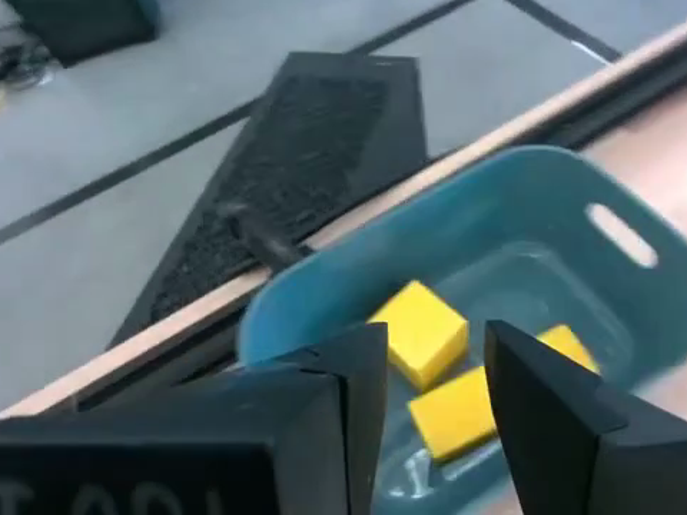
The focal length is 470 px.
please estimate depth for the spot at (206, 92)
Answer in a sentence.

The spot at (206, 92) sits 1.90 meters from the camera.

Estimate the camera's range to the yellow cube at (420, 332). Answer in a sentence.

The yellow cube at (420, 332) appears at a camera distance of 0.19 meters.

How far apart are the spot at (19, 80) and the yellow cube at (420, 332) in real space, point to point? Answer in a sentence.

Taking depth into account, the spot at (19, 80) and the yellow cube at (420, 332) are 2.71 meters apart.

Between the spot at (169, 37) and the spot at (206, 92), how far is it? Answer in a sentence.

The spot at (169, 37) lies at a distance from the spot at (206, 92) of about 0.52 meters.

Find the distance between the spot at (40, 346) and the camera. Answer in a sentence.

The spot at (40, 346) appears at a camera distance of 1.44 meters.

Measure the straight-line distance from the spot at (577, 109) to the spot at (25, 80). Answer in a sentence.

In the real scene, the spot at (577, 109) and the spot at (25, 80) are separated by 2.66 meters, point to point.

